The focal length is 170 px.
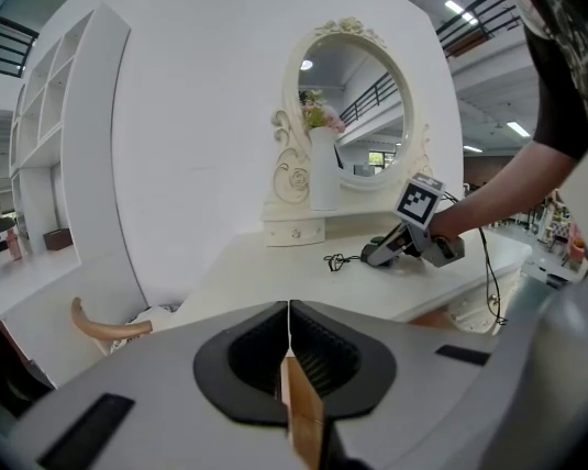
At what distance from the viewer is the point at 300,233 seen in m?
0.46

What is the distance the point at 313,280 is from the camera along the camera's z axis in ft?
1.00

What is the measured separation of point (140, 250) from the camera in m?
0.59

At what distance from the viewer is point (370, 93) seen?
1.596 ft

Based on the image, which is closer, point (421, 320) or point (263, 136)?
point (421, 320)

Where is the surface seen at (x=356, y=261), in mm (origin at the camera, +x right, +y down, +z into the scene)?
(140, 61, 358)

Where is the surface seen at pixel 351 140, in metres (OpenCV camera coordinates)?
(0.212, -0.345, 0.533)

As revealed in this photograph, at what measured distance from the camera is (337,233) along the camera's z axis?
55.4cm

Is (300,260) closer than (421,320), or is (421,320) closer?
(421,320)

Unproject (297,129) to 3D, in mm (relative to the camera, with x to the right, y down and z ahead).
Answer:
(12, -334, 462)

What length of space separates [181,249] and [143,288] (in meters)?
0.37

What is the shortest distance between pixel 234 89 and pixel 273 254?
0.57m

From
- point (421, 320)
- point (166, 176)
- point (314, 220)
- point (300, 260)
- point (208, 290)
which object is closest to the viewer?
point (421, 320)

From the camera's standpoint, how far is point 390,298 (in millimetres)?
238

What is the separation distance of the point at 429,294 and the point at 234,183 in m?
0.60

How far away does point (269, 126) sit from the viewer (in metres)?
0.48

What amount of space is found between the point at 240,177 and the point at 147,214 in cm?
43.7

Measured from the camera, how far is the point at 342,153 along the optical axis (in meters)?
0.54

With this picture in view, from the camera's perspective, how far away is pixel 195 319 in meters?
0.21

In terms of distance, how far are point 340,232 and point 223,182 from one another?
44.4 centimetres

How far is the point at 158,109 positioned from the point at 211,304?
2.398ft

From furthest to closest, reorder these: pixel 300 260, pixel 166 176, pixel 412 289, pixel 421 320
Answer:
1. pixel 166 176
2. pixel 300 260
3. pixel 412 289
4. pixel 421 320

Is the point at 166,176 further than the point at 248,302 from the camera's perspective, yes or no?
Yes
